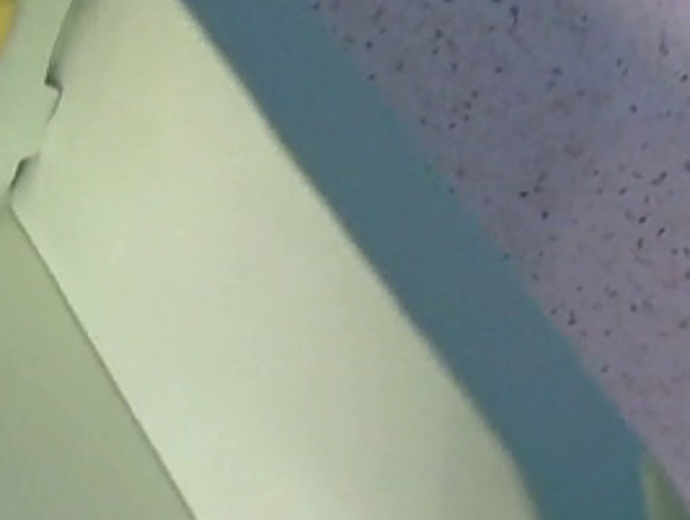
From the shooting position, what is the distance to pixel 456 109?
30.5cm

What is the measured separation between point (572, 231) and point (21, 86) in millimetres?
151

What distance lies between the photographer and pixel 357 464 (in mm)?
177

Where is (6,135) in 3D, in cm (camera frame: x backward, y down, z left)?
(-23.2, -2.5, 7.0)

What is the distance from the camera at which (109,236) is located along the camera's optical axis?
8.87 inches

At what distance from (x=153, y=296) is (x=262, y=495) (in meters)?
0.05

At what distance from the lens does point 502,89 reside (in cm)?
30.7

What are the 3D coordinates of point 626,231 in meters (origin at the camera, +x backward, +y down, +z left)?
(-0.294, -0.009, -0.083)

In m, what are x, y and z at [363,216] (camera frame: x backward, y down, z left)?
(-0.141, -0.006, -0.003)

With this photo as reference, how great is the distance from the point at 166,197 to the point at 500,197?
120 millimetres

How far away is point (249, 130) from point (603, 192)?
145 millimetres

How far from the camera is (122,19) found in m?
0.21

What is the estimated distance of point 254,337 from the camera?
194 millimetres

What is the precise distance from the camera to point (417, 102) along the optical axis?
30.6cm

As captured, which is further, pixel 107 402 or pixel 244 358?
pixel 107 402

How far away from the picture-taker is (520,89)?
1.007 ft

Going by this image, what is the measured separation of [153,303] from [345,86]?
76mm

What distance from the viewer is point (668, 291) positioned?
0.949ft

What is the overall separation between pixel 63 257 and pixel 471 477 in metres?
0.12
